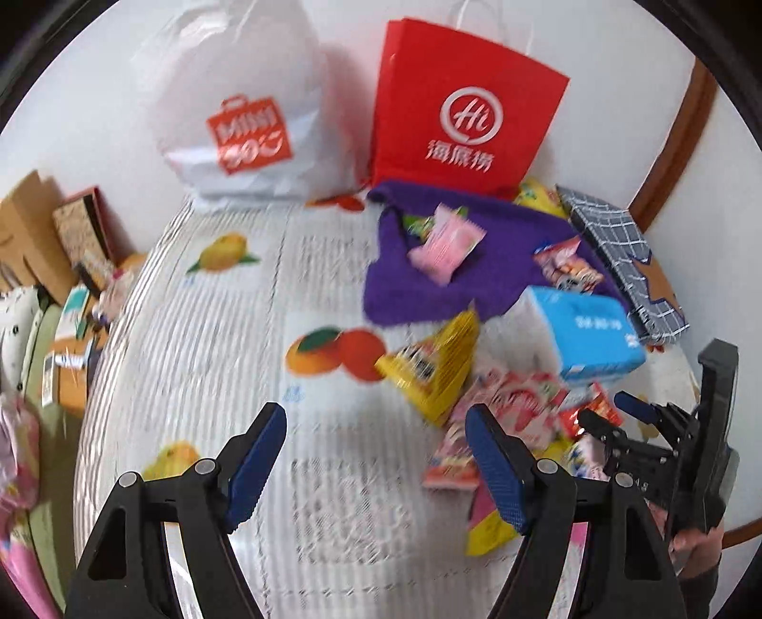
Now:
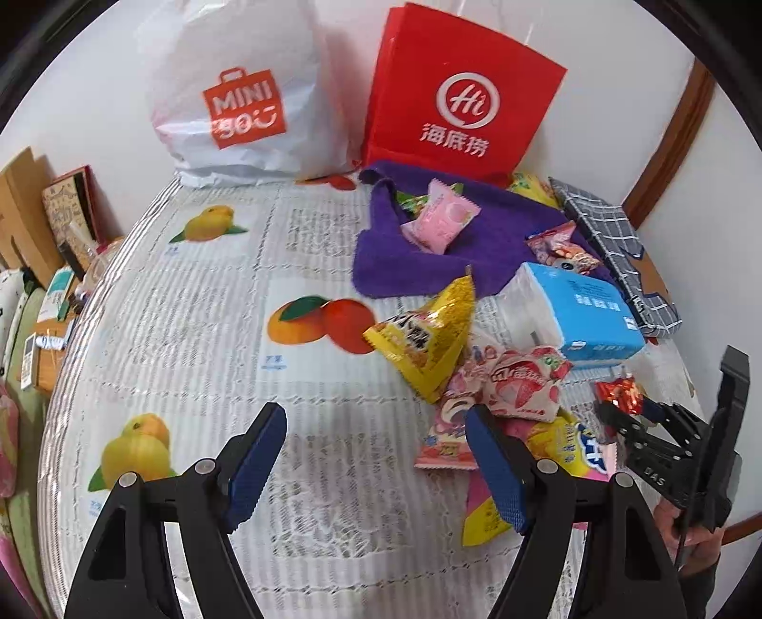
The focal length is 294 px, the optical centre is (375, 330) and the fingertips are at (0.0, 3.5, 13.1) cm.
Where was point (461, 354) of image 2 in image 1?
[465, 381]
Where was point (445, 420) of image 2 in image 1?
[449, 443]
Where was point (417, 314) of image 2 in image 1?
[425, 346]
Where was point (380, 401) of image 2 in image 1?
[391, 428]
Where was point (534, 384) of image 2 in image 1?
[532, 411]
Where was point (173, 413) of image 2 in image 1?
[204, 440]
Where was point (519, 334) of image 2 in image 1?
[522, 356]
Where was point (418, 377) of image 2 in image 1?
[425, 404]
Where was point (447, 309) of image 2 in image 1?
[451, 342]
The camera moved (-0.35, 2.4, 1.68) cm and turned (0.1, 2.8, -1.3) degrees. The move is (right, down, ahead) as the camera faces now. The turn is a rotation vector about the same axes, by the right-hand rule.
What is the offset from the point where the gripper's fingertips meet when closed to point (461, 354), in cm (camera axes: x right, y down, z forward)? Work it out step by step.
In image 1: (465, 381)
Lens distortion: small
Corrected for the turn = (465, 381) rotated by (-0.1, -2.8, 1.3) degrees = (448, 383)
Disparity in y = 383 − 354 = 29 px
Pixels from centre = 383 − 330 = 53 px
Depth = (focal length × move down − pixels from centre × move ahead) ÷ disparity = (294 × 2.4 − 53 × 1.68) ÷ 29 = (705.6 − 89.04) ÷ 29 = 616.56 ÷ 29 = 21.3 cm
Right of the camera ≈ 6.4 cm
Down from the camera ≈ 1.8 cm
From the fingertips = (right, down, depth) − fingertips = (6.4, 1.8, 21.3) − (0.0, 3.5, 13.1) = (6.4, -1.7, 8.2) cm
Between the fingers? no
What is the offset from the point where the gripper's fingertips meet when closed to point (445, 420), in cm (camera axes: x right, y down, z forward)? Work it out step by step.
In image 1: (449, 443)
Lens distortion: too large to triangulate
Depth by eye ≈ 17.5 cm
Right of the camera ≈ 4.4 cm
Down from the camera ≈ 5.6 cm
From the fingertips = (right, down, depth) − fingertips = (4.4, 5.6, 17.5) − (0.0, 3.5, 13.1) = (4.4, 2.1, 4.4) cm
Between the fingers? no
